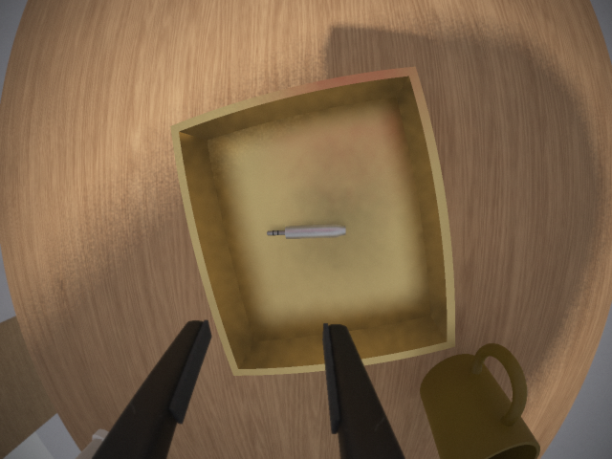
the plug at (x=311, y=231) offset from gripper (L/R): Right 18 mm
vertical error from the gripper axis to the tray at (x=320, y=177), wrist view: Up 19 mm
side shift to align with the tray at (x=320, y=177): Right 25 mm
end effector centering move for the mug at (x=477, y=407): Right 129 mm / down 108 mm
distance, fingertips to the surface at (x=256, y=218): 135 mm
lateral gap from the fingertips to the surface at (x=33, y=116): Left 346 mm
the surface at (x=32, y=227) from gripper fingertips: 395 mm
